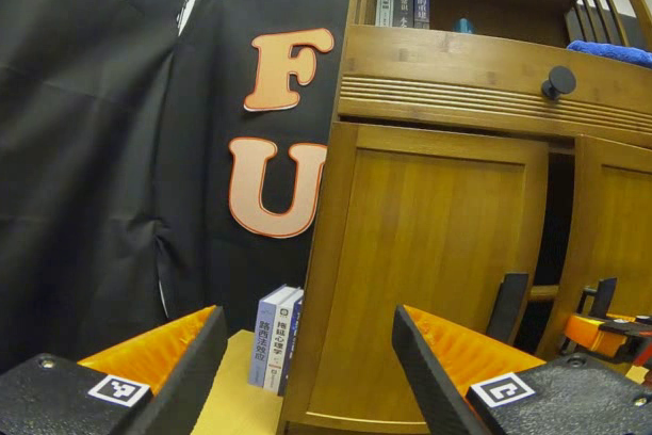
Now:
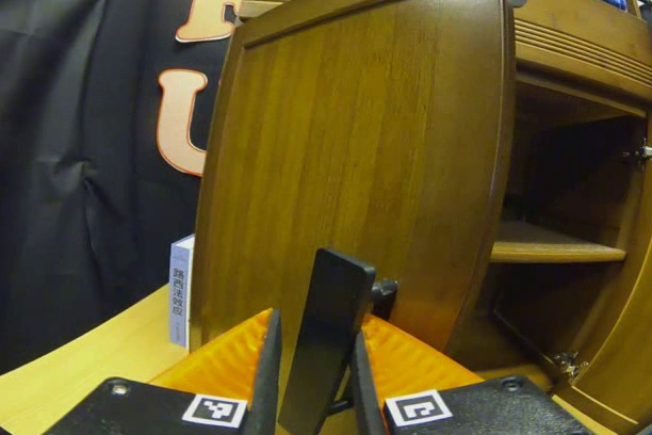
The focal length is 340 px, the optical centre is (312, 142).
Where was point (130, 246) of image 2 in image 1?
[198, 299]
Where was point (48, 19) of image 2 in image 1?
[117, 84]
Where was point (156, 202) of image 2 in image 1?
[225, 259]
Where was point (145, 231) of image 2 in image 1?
[213, 286]
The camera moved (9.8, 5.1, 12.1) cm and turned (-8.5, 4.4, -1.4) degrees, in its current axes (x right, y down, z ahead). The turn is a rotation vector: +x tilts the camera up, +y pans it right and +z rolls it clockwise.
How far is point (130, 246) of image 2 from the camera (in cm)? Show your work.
Same point in image 1: (198, 299)
Lens distortion: too large to triangulate
Estimated depth: about 87.3 cm
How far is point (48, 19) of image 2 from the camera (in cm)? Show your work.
Same point in image 1: (117, 84)
Lens distortion: too large to triangulate
Estimated depth: about 68.9 cm
